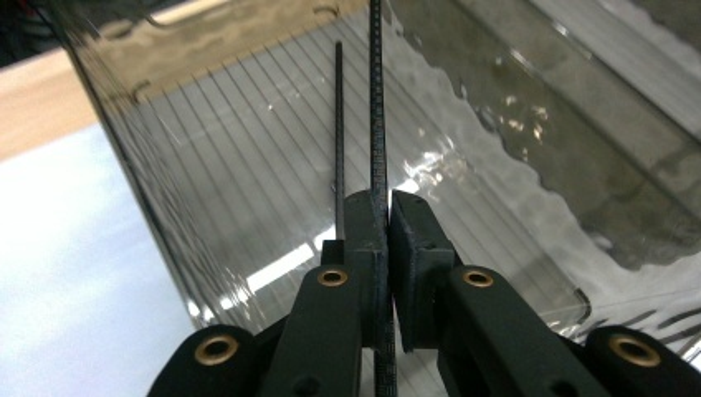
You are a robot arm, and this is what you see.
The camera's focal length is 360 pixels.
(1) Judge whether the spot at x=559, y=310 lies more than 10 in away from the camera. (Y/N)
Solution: N
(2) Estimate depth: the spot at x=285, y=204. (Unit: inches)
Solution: 7.8 in
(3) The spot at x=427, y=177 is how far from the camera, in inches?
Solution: 8.2 in
